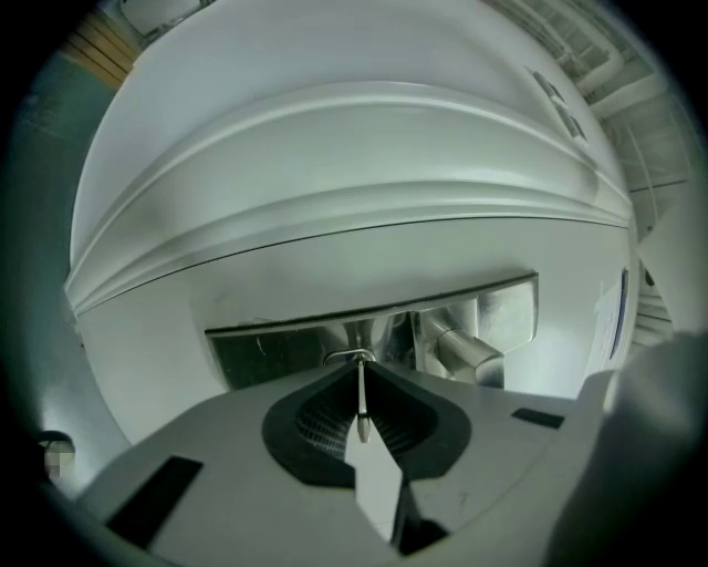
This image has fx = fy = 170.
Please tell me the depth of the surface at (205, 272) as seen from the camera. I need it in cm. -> I'd say 11.0cm.
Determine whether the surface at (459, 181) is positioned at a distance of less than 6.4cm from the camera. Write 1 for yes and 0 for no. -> 0
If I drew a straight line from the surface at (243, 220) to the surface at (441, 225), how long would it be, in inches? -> My estimate is 6.0in.
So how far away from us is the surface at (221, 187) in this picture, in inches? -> Estimated at 3.8in.
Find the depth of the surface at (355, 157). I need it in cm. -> Close to 10.0cm.
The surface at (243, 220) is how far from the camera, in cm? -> It's roughly 10.7cm from the lens.
